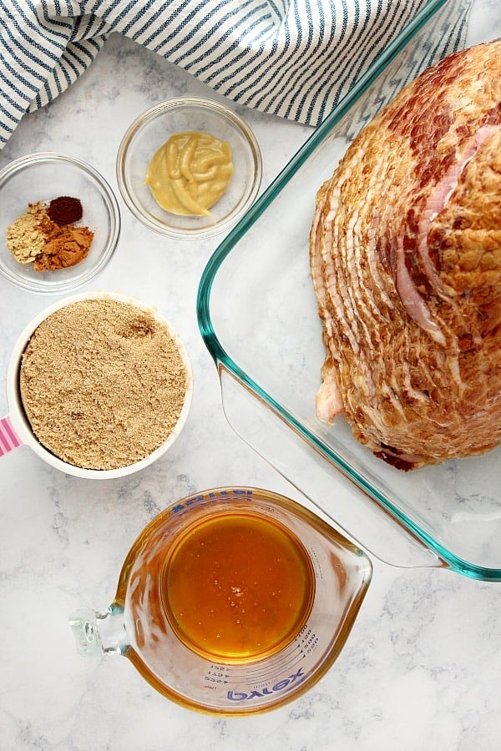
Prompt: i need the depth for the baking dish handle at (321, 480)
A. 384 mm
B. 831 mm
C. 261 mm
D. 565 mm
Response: D

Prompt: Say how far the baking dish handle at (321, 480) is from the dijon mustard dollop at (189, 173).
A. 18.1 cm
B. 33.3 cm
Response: A

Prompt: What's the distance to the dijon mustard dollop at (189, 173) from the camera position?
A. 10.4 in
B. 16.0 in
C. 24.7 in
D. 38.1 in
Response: C

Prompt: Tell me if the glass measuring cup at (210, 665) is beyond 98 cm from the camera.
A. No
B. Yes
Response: A

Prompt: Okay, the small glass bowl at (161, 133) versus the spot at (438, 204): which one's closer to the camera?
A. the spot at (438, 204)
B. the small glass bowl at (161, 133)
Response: A

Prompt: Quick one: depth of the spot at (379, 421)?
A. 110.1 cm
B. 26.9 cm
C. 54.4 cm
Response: C

